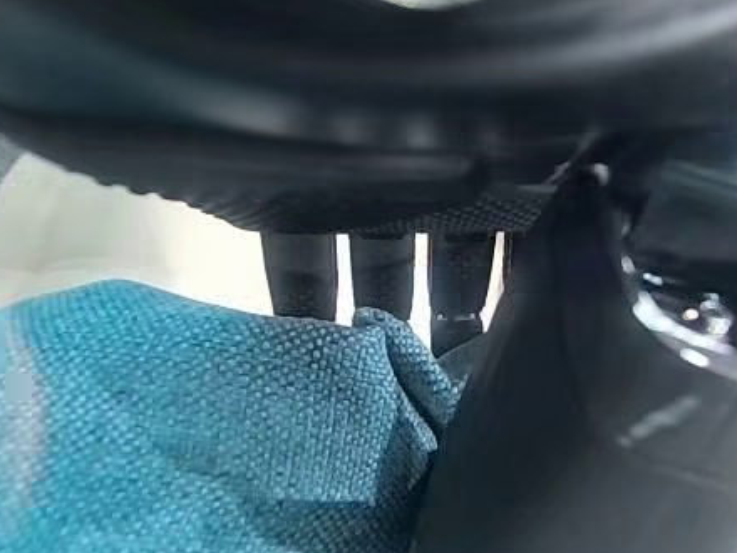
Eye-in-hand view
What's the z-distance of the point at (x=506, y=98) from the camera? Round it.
6 centimetres
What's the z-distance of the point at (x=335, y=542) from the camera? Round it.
9 centimetres
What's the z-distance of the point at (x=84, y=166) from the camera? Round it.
8 centimetres
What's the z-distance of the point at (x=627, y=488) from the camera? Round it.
7 centimetres
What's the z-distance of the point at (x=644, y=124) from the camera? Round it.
6 centimetres
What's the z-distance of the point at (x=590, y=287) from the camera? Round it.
6 centimetres
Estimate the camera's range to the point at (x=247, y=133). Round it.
7 centimetres
